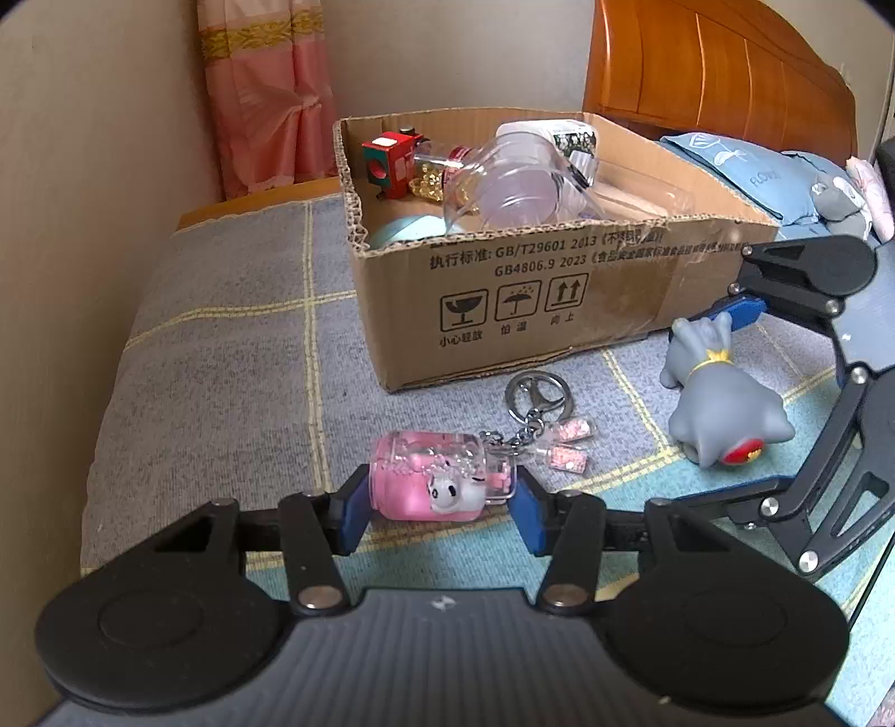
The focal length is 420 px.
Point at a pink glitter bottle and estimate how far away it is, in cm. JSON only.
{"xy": [424, 475], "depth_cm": 13.8}
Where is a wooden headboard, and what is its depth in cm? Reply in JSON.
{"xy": [722, 74], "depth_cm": 79.0}
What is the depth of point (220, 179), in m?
0.68
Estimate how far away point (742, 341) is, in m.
0.23
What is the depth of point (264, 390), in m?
0.19
